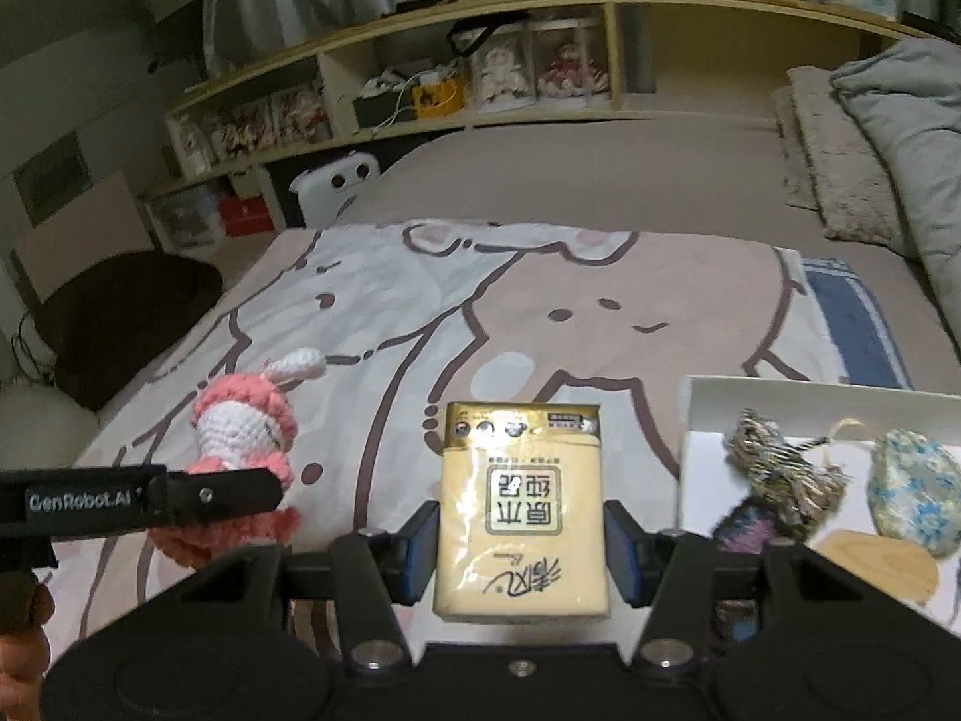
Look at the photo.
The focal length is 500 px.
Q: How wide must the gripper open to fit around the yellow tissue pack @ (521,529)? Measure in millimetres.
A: 44 mm
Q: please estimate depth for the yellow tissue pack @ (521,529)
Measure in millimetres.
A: 128 mm
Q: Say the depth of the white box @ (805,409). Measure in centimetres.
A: 31.3 cm
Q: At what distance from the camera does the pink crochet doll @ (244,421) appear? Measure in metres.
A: 0.187 m
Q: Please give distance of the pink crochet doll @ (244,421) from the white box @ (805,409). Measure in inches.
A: 13.5 in
